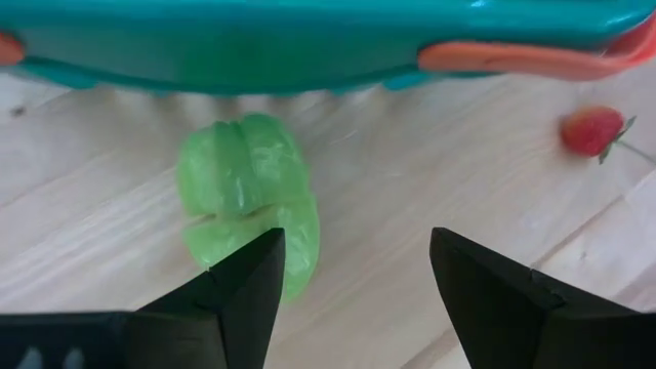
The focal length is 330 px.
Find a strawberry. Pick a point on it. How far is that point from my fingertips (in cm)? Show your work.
Where the fingertips would meet: at (361, 245), depth ≈ 11.0 cm
Strawberry: at (592, 128), depth ≈ 17.1 cm
Forward = object depth - fingertip depth = 17.1 - 11.0 = 6.1 cm
Right of the fingertips ≈ 12.7 cm
Down from the fingertips ≈ -5.0 cm
Distance = √(forward² + right² + down²) = √(6.1² + 12.7² + (-5.0)²) = 14.9 cm
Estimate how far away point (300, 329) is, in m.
0.154
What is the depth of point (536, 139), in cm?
18.0
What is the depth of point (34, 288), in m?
0.133
